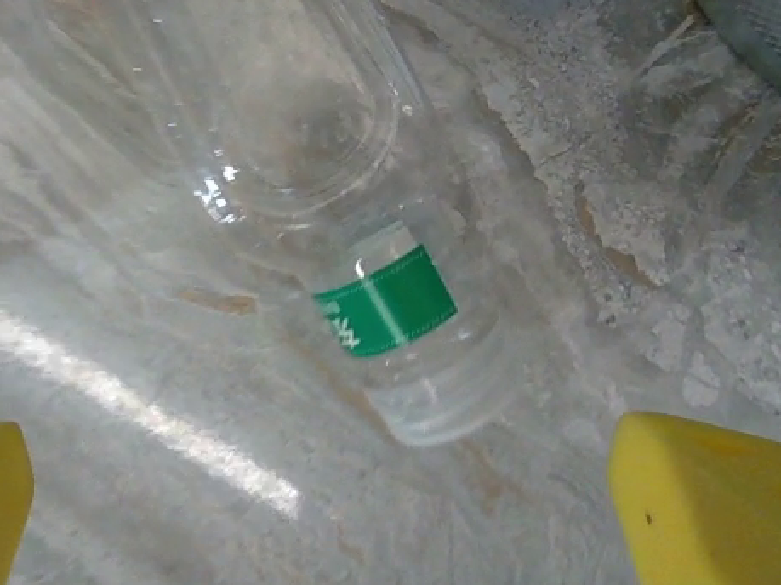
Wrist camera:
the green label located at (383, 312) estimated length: 2.9 centimeters
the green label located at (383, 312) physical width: 1.8 centimeters
